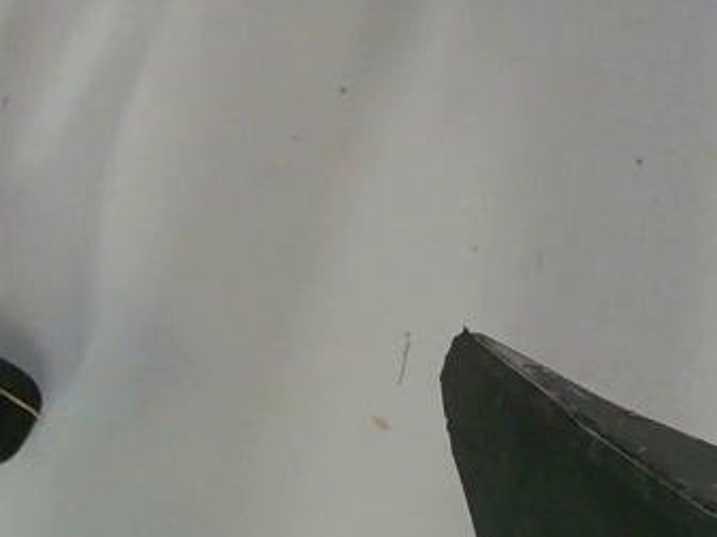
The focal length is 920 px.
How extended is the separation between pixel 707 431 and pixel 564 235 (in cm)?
10.6

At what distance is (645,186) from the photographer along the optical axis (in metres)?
0.48

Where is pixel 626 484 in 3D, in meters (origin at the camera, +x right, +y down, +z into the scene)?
(0.025, 0.021, 0.097)

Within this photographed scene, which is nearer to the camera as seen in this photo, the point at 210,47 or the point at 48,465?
the point at 48,465

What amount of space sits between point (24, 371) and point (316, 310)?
0.14 meters

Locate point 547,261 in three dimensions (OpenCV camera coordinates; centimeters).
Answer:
(8.6, -0.4, 46.1)

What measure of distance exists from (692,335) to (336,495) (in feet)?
0.59

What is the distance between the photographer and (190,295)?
0.43 m

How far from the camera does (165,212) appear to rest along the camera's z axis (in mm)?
444

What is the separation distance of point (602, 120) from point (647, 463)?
420 millimetres

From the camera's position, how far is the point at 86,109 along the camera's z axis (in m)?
0.46

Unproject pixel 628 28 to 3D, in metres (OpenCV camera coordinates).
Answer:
(0.140, -0.129, 0.524)

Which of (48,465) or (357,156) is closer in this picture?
(48,465)

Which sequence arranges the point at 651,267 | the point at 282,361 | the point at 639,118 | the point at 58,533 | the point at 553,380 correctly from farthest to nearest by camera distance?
the point at 639,118
the point at 651,267
the point at 282,361
the point at 58,533
the point at 553,380

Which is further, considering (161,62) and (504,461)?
(161,62)

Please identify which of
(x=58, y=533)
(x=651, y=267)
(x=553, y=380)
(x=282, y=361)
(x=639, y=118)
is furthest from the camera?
(x=639, y=118)

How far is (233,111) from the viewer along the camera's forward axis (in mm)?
472

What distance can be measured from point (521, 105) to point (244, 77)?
14.4 cm

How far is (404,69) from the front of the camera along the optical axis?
0.50 m

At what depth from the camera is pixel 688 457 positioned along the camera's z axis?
0.10 meters

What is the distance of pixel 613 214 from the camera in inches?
18.73

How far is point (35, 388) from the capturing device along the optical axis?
0.38 metres

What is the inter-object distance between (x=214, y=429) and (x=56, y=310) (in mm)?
94
